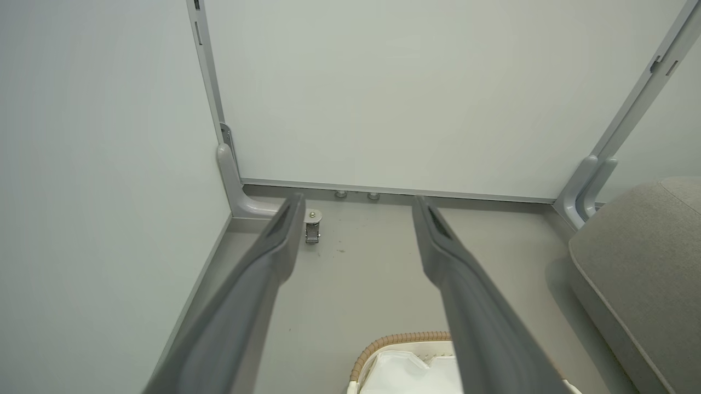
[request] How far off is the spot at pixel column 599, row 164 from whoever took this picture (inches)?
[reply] about 27.8 inches
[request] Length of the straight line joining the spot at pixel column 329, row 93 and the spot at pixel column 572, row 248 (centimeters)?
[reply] about 62.7 centimeters
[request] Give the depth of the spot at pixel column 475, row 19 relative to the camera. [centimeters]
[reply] about 49.3 centimeters
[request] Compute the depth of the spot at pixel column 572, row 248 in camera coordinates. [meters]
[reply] about 0.568 meters
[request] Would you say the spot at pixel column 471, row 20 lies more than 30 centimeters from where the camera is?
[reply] yes
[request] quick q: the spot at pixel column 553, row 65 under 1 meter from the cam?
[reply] yes
